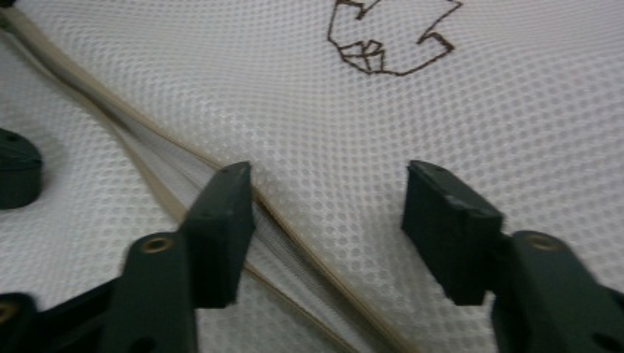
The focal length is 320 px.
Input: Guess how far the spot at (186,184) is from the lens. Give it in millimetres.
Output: 103 millimetres
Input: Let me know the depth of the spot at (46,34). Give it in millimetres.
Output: 140 millimetres
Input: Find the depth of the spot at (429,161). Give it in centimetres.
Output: 10.2 centimetres
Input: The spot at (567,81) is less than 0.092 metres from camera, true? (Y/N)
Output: N
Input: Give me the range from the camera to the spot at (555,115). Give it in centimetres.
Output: 12.1 centimetres
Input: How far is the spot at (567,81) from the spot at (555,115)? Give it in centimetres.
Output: 1.6 centimetres
